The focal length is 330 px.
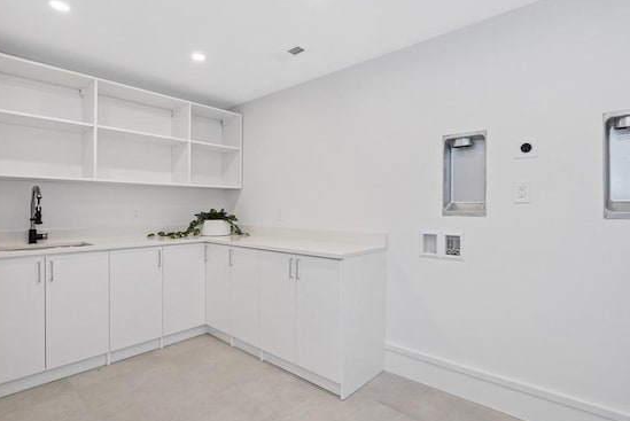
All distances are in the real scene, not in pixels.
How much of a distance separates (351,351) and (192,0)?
2.29m

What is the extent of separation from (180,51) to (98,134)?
3.80 feet

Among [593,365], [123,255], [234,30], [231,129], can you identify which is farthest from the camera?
[231,129]

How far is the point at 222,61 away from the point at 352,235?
1.73 meters

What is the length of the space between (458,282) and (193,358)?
6.82 ft

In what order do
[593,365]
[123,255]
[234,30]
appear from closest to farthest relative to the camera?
[593,365], [234,30], [123,255]

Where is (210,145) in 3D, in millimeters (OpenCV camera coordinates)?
(-1052, -662, 3336)

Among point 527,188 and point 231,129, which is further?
point 231,129

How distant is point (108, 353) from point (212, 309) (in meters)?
0.83

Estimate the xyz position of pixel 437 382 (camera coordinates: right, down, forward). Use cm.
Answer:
(81, 114, 220)

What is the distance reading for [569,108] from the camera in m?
1.74

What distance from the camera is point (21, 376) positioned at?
214cm

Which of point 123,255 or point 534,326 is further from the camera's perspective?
point 123,255

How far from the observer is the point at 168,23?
207 cm

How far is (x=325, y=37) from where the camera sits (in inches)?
87.4

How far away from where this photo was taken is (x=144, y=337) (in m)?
2.71

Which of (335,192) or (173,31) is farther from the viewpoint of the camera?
(335,192)

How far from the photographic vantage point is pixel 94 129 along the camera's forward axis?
2.62 meters

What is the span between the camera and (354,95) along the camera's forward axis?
2.65 meters

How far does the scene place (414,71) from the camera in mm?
2323

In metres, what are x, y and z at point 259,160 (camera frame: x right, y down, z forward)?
(-0.58, -0.53, 3.46)

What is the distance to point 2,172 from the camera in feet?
8.15

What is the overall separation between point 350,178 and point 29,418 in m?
2.50
